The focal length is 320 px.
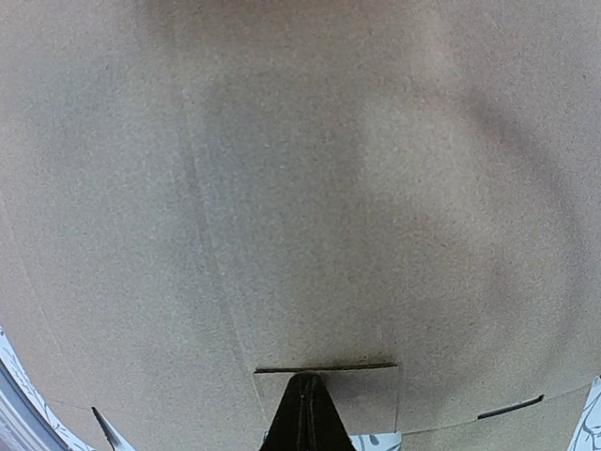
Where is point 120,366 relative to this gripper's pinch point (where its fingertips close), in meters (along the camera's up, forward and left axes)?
(-0.002, 0.008, 0.071)

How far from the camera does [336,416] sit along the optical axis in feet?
0.224

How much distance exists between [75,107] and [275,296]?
0.261 ft

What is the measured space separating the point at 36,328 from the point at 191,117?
12.1cm

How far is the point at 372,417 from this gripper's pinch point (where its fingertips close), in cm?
2.7

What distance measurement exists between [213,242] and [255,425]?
0.242ft

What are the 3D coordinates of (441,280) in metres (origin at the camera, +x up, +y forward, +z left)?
(-0.015, 0.077, -0.036)

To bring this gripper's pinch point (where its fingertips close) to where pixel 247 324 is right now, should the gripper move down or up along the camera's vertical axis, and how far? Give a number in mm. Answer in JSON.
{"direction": "up", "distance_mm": 24}

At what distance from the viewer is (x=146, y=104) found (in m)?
0.071

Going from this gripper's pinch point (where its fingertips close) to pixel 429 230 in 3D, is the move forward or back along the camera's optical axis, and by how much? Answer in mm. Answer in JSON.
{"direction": "back", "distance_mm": 20}

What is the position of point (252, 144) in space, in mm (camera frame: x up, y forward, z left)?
(18, 72, 12)

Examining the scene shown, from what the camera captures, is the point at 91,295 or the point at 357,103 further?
the point at 91,295

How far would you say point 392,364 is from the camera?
0.087 m

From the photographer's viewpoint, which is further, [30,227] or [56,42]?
[30,227]

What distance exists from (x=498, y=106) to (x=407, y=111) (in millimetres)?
24

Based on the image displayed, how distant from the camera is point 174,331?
0.091m

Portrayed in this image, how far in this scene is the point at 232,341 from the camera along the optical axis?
0.090 meters

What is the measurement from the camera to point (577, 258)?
72 mm

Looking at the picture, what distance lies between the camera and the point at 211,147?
0.239 ft

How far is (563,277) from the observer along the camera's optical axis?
0.073 m

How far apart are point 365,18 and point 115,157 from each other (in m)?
0.073

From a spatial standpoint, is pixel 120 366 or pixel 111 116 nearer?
pixel 111 116

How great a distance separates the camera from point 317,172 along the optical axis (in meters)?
0.072

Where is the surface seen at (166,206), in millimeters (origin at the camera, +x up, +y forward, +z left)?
(5, 79, 35)

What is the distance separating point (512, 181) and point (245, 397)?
0.105 metres
